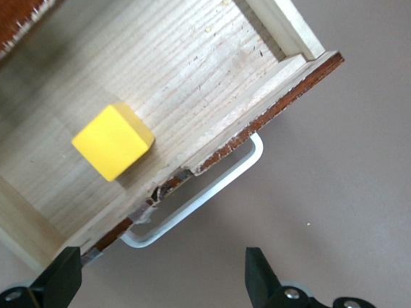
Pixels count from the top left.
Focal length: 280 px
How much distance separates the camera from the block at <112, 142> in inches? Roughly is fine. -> 9 inches.
